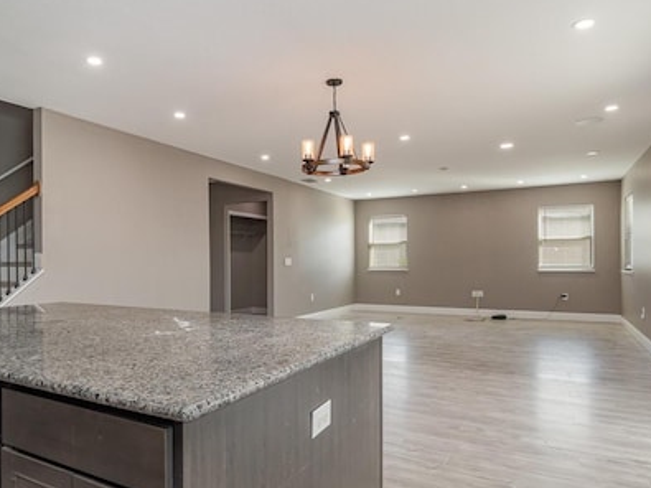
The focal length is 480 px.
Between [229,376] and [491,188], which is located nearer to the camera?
[229,376]

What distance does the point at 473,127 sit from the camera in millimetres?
5594

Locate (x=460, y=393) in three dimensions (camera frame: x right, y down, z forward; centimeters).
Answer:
(119, 135, 438)

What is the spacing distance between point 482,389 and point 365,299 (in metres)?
6.97

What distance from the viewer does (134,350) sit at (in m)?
1.44

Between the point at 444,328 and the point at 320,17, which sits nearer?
the point at 320,17

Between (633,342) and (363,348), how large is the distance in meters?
6.87

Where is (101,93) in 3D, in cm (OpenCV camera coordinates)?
(-196, -130, 412)

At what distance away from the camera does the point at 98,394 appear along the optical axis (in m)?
0.97

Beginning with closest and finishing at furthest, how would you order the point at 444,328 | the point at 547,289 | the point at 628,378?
the point at 628,378 → the point at 444,328 → the point at 547,289

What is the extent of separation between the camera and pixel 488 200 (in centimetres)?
1048

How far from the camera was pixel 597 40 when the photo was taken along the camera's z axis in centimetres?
349

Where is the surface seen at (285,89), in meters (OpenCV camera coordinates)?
(-0.35, -1.29, 4.17)

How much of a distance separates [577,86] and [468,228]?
6359 millimetres

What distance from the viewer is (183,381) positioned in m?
1.05

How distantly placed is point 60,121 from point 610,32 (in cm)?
461

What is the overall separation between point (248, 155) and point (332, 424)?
549cm

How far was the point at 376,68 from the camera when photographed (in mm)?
3781

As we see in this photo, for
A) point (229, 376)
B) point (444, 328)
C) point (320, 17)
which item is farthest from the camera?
point (444, 328)

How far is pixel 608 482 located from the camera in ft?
8.79

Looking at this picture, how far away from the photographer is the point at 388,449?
3.07 meters

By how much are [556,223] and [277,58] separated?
8.19 metres

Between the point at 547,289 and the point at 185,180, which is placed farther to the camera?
the point at 547,289
